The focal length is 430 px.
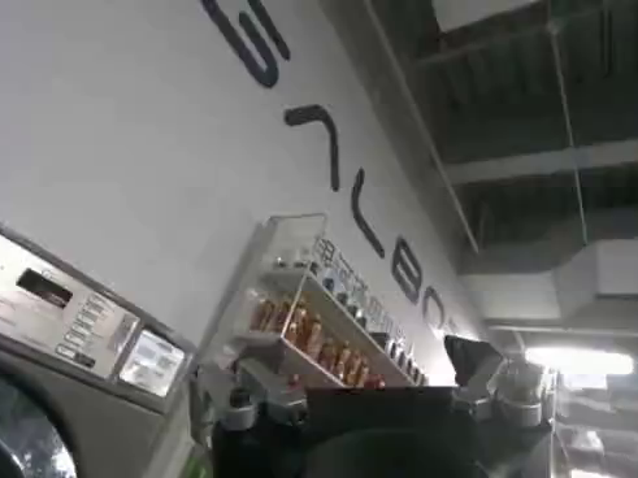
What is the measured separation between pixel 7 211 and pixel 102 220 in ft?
0.961

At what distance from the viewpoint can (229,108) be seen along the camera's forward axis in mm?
2186

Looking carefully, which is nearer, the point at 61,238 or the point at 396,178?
the point at 61,238

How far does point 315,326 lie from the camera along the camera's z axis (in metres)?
2.108

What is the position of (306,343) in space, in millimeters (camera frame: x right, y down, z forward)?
(-59, 500, 2061)

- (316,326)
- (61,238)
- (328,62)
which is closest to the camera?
(61,238)

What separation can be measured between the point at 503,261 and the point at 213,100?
155.81 inches

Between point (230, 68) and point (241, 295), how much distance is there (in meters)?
1.140

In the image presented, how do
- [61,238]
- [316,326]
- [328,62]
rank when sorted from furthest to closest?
1. [328,62]
2. [316,326]
3. [61,238]

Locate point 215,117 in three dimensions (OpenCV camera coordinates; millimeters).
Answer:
(-493, -579, 2103)

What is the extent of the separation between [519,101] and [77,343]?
4562 mm

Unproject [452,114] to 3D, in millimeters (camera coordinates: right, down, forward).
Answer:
(1454, -1343, 4597)

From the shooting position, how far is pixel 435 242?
4.385 meters

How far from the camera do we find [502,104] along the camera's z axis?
431.1cm

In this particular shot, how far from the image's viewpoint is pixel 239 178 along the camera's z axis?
7.255ft

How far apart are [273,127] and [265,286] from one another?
3.035ft

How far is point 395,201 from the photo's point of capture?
3678mm

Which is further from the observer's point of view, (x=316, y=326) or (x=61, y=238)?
(x=316, y=326)

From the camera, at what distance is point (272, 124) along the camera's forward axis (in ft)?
7.993

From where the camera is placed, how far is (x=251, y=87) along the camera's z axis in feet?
7.609

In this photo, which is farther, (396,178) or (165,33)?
(396,178)

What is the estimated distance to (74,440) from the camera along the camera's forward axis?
24.09 inches

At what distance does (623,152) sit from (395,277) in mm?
2245
